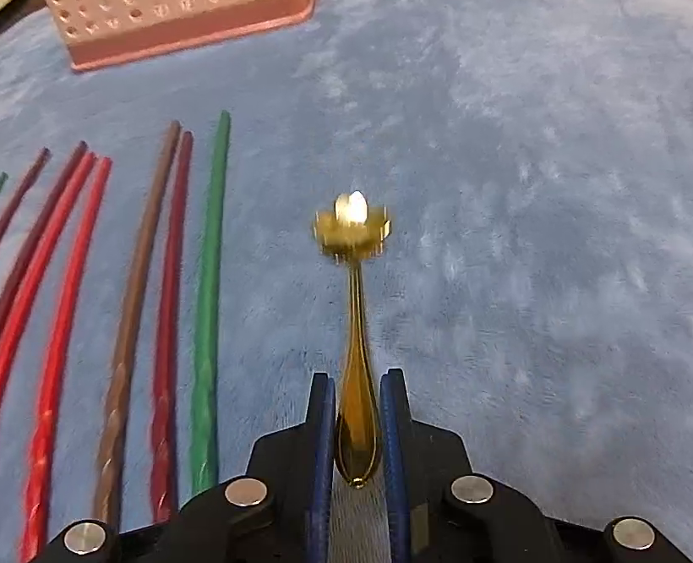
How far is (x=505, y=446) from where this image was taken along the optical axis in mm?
141

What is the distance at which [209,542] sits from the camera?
0.07 m

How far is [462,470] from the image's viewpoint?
0.289ft

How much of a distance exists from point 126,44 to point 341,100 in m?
0.18

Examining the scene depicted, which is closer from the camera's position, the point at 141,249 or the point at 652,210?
the point at 652,210

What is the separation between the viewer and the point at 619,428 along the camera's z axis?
0.14 m

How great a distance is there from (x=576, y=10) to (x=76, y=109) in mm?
331

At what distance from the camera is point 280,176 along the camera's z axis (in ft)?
0.73

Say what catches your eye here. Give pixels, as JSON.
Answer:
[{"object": "gold flower-shaped spoon", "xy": [353, 234]}]

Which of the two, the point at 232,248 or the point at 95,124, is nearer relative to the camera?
the point at 232,248

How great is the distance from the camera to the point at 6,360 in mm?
181

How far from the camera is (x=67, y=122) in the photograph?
28.8 cm

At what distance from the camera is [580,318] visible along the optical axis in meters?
0.16

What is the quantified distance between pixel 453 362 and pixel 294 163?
11.6 centimetres

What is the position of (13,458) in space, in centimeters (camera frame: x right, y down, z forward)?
(-12.3, 6.6, 15.7)

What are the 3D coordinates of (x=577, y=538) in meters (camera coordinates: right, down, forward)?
(0.037, 0.042, 0.071)

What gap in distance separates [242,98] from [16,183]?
0.469ft

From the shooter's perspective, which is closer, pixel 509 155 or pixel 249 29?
pixel 509 155
